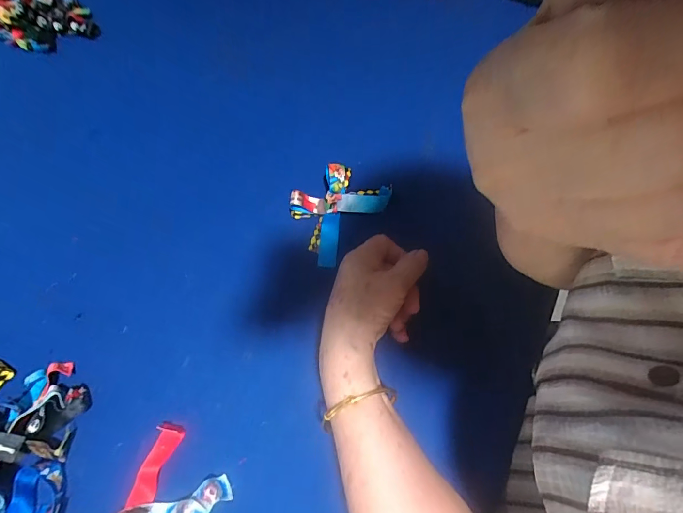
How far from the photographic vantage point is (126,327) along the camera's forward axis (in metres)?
0.386

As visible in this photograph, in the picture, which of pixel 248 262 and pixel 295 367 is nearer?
pixel 295 367

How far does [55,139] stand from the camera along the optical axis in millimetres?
542

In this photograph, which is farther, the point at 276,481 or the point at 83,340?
the point at 83,340

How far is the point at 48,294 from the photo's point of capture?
40.7 centimetres

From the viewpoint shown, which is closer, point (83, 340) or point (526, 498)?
point (526, 498)

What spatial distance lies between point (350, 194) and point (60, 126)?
1.427 feet

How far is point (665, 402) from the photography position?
18.3 cm

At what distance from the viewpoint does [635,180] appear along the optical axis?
0.316 feet

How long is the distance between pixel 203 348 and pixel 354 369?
6.59 inches

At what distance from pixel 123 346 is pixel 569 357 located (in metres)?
0.383

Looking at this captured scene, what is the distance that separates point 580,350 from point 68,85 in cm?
70.4

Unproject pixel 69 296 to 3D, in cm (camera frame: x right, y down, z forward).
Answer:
(-28.7, 4.3, 40.4)

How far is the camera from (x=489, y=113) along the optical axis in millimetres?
115

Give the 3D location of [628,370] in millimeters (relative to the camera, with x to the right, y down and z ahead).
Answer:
(154, 61, 206)

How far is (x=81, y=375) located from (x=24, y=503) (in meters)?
0.102

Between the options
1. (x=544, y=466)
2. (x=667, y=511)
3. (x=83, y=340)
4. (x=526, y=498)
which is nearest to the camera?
(x=667, y=511)

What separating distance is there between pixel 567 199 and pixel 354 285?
0.710ft

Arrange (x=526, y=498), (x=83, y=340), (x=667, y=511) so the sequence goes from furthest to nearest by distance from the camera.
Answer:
1. (x=83, y=340)
2. (x=526, y=498)
3. (x=667, y=511)

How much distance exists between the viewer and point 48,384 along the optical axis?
347 millimetres

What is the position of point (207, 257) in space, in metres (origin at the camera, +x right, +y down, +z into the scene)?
(-0.152, 0.001, 0.432)

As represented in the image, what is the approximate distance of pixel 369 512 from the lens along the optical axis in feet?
0.836

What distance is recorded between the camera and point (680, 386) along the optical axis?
18.6 centimetres
